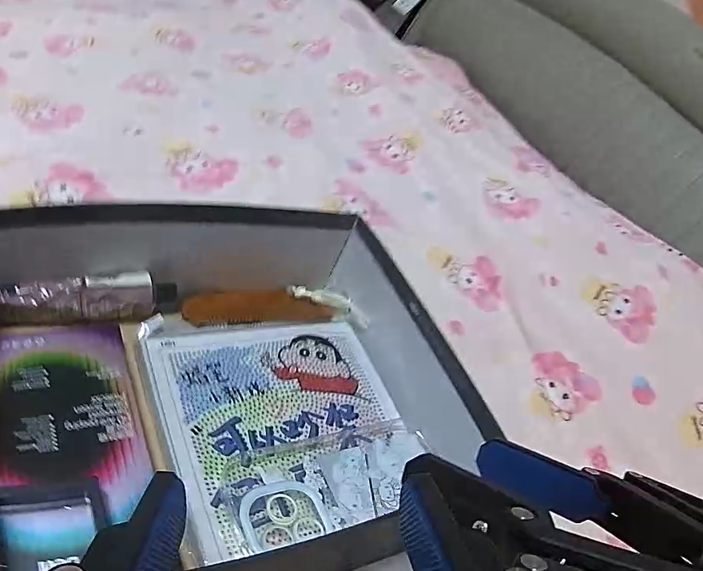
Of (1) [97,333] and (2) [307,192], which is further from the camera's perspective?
(2) [307,192]

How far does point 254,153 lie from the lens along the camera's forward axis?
0.587 meters

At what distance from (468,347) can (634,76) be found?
32.73 inches

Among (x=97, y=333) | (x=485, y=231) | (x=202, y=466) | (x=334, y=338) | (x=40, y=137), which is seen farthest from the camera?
(x=485, y=231)

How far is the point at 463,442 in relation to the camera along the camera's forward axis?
312 mm

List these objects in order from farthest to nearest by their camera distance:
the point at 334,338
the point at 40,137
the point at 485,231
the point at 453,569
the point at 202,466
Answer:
the point at 485,231 > the point at 40,137 > the point at 334,338 > the point at 202,466 > the point at 453,569

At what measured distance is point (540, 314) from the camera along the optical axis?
1.770 ft

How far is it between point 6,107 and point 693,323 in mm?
874

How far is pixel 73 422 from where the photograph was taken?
241 mm

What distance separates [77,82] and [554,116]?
892 mm

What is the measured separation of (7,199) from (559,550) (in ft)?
1.566

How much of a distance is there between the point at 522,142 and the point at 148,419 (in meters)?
0.820

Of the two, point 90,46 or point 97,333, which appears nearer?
point 97,333

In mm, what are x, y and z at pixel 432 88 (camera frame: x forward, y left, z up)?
(876, -160, 377)

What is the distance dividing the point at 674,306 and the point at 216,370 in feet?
1.788

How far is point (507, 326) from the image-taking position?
53.4 centimetres

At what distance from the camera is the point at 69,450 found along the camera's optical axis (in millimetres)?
228

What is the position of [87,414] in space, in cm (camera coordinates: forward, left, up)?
(24.8, 15.3, -7.2)

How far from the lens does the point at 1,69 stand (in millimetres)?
513

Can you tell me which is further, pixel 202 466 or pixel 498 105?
pixel 498 105

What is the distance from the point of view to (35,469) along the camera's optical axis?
8.28 inches

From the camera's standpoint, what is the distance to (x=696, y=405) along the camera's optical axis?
1.444 feet

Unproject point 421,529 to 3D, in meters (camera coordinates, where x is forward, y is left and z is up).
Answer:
(0.097, -0.017, -0.052)
